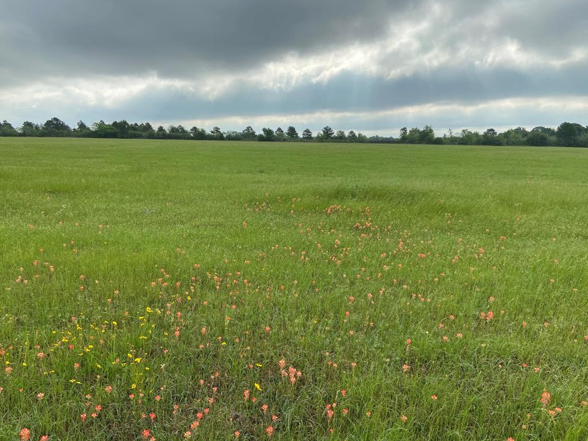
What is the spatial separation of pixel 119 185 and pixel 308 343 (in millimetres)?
15848

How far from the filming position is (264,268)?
5915mm

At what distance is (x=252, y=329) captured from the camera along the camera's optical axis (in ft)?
13.4

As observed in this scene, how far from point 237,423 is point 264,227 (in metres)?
6.48

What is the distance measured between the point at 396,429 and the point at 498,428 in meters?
0.95

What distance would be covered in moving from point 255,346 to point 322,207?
27.1 ft

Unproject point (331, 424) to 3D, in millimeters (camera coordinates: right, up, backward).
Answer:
(334, -1829, -2817)

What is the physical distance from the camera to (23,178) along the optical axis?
53.8ft

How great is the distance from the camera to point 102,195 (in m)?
13.7

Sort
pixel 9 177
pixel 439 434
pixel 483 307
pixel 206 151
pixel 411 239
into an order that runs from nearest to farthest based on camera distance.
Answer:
pixel 439 434 < pixel 483 307 < pixel 411 239 < pixel 9 177 < pixel 206 151

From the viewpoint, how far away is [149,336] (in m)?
3.78

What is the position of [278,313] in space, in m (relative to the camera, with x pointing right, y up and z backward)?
(-0.22, -1.32, -4.46)

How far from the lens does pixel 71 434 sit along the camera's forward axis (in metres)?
2.64

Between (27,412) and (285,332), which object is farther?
(285,332)

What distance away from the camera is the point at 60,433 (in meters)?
2.63

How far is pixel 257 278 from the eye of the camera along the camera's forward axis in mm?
5532

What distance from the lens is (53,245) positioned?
6.73 meters

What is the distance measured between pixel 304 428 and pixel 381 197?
10987mm

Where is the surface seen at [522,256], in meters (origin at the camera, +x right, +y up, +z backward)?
(5.09, -0.79, -7.04)

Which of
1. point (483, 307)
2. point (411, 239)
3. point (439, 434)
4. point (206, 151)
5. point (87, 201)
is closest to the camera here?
point (439, 434)

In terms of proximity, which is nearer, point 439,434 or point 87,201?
point 439,434

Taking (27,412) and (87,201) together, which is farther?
(87,201)

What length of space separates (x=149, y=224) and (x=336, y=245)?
571 centimetres
